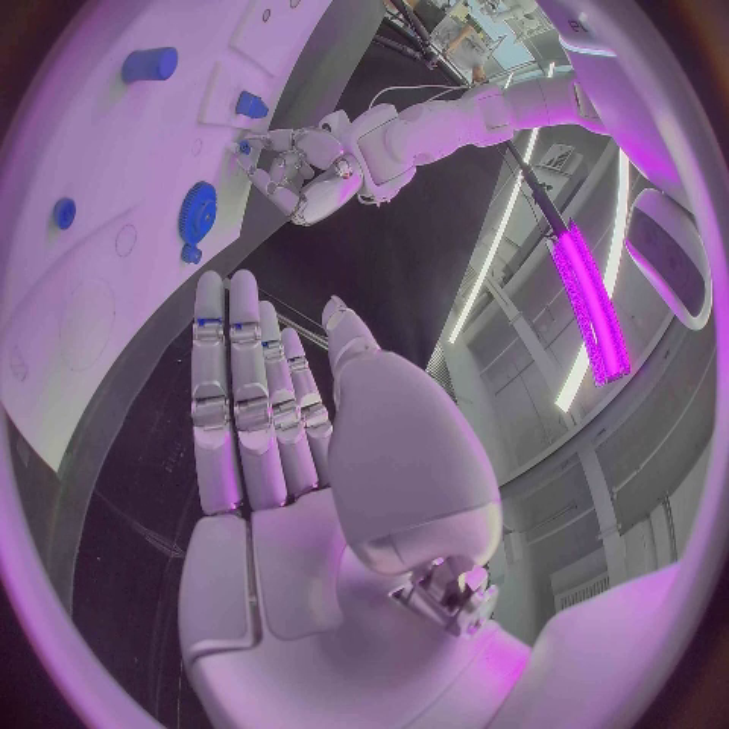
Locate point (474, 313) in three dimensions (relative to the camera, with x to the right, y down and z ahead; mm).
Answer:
(1812, -607, 2798)

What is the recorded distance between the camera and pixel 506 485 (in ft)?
4.92

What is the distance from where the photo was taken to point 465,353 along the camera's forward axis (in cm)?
258.5

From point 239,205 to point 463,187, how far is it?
0.98 metres

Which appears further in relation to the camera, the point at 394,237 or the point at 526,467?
the point at 526,467

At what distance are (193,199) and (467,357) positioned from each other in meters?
2.91

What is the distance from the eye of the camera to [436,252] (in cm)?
90.2

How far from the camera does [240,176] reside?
22.6cm

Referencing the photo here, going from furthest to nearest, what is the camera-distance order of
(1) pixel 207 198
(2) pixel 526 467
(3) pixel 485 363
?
(3) pixel 485 363, (2) pixel 526 467, (1) pixel 207 198

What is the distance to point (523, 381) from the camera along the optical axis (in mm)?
2045

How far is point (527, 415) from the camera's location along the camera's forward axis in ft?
6.19

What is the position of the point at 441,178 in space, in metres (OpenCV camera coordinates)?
(0.389, -0.678, 0.746)

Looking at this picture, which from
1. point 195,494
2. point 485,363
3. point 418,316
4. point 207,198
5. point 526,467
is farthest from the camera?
point 485,363

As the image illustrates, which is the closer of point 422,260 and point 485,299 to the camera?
point 422,260

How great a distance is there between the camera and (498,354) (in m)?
2.44

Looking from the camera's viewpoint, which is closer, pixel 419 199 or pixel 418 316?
pixel 419 199

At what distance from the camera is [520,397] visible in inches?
80.31

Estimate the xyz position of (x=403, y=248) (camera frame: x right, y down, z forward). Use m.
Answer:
(0.217, -0.426, 0.878)

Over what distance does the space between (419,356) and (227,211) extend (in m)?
1.11

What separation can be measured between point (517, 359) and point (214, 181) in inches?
119.85

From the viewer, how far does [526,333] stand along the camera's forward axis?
1.70 metres

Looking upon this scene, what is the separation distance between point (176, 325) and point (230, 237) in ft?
0.50

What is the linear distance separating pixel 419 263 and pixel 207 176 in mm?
924
